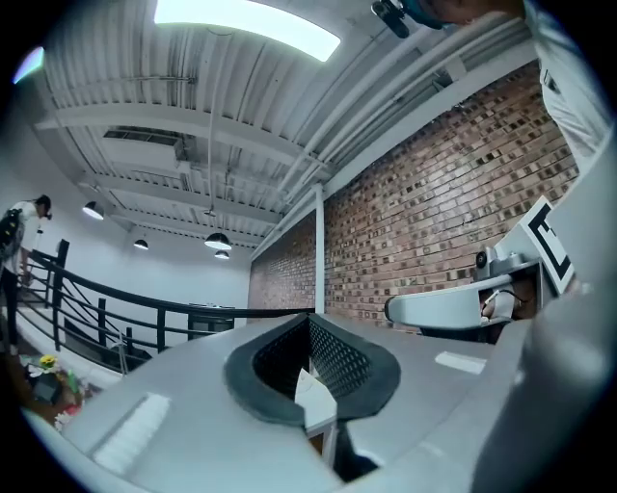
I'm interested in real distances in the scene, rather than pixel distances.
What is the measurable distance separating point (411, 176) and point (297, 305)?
2.10 meters

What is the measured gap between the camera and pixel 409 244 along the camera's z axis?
91.4cm

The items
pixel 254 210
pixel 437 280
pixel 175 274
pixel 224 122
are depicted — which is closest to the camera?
pixel 437 280

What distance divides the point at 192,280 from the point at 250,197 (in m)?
4.11

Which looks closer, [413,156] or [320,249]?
[413,156]

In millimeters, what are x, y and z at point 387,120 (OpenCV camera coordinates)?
(896, -1406, 1249)

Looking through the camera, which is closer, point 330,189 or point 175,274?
point 330,189

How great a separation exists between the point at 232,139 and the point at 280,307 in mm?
2757

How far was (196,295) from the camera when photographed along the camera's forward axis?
439.5cm

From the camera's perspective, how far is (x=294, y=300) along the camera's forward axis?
2201mm

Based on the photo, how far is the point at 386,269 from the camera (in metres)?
1.04

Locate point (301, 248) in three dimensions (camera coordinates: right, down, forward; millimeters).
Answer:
(-118, 86, 2329)

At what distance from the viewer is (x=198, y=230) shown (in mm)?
3983

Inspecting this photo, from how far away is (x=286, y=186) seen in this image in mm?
2408

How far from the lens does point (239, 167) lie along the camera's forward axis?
208.5 cm

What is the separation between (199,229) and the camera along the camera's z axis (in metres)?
4.01

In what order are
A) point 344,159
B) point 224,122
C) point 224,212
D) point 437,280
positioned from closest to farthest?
point 437,280 < point 224,122 < point 344,159 < point 224,212

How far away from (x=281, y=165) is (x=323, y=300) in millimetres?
2019

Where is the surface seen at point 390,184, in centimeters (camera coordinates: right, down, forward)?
(70.9, -51.1, 110.9)

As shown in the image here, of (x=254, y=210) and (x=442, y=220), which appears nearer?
(x=442, y=220)

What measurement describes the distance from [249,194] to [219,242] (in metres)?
1.14

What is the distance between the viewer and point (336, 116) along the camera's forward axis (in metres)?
1.04
